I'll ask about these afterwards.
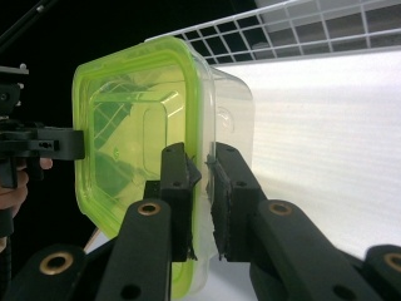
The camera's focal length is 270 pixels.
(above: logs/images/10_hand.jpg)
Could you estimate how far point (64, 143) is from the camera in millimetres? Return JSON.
{"estimate_mm": 218}

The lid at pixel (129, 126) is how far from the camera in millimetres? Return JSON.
{"estimate_mm": 192}

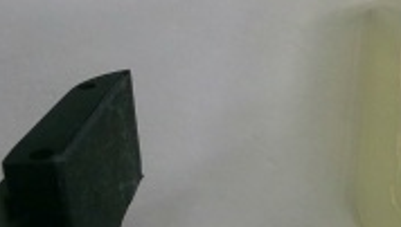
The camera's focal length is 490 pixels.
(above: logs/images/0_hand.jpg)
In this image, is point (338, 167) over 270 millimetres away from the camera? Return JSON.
{"estimate": false}

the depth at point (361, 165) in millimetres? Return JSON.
{"estimate_mm": 167}

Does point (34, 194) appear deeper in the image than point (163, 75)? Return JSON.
{"estimate": false}

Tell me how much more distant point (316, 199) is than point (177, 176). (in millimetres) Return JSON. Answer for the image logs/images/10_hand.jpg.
{"estimate_mm": 277}

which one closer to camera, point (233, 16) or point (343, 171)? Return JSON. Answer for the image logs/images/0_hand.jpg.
{"estimate": "point (343, 171)"}

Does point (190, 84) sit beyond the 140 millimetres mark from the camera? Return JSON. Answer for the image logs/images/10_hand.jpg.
{"estimate": false}

